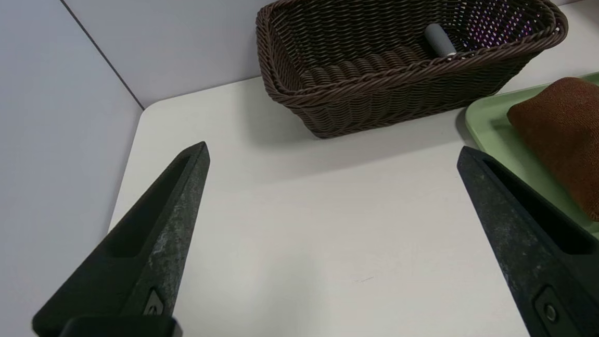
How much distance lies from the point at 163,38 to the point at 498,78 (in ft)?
1.370

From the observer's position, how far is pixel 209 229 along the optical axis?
1.195ft

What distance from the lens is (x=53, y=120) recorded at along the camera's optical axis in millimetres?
352

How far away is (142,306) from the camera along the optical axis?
0.228 ft

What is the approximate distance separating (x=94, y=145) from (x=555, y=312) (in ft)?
1.497

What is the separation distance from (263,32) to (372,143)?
18.2cm

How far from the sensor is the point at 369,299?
28.8 cm

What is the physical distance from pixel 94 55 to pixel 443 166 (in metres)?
0.458

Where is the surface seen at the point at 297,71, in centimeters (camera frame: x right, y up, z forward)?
(-0.3, 13.7, 46.8)

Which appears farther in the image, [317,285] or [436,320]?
[317,285]

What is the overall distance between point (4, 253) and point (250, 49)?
0.360 meters

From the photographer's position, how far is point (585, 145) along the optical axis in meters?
0.269

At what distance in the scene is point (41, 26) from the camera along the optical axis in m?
0.363

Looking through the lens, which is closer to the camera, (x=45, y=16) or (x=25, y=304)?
(x=25, y=304)

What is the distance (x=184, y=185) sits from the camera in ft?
0.315

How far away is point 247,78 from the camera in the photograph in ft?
1.703

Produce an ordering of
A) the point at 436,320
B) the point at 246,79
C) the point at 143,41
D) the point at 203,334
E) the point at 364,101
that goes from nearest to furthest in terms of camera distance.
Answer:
1. the point at 436,320
2. the point at 203,334
3. the point at 364,101
4. the point at 143,41
5. the point at 246,79

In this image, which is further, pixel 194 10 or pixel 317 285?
pixel 194 10

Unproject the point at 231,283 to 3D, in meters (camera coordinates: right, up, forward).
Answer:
(-0.065, -0.109, 0.323)

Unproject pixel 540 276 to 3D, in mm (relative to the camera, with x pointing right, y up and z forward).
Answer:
(56, -25, 77)

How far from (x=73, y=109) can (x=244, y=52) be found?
230 mm

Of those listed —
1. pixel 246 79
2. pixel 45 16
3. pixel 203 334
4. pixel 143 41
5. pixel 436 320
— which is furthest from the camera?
pixel 246 79

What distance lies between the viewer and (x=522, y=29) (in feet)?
1.144
